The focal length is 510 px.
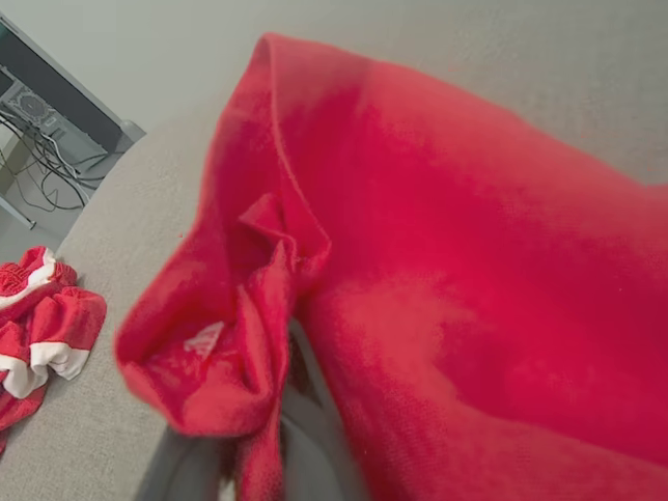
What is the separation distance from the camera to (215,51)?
2.501ft

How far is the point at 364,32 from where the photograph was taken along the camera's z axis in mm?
329

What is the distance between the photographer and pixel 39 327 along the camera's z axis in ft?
0.907

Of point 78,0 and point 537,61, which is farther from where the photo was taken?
point 78,0

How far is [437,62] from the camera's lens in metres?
0.257

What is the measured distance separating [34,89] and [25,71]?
2.42 inches

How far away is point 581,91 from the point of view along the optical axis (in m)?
0.194

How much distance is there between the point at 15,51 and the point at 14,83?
0.377ft

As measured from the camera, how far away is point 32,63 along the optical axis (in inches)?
56.64

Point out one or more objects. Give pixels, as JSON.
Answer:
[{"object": "red cloth", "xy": [519, 340]}]

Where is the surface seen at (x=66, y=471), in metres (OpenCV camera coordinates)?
(-0.138, 0.115, 0.240)

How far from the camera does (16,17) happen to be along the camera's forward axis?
0.792 meters

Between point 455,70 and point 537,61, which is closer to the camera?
point 537,61

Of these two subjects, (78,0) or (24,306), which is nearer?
(24,306)

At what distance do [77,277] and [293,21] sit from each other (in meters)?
0.468

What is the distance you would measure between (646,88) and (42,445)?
0.322 metres

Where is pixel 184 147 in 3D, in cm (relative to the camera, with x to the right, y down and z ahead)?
(-11.6, -8.0, 38.9)

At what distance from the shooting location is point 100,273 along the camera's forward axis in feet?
1.128
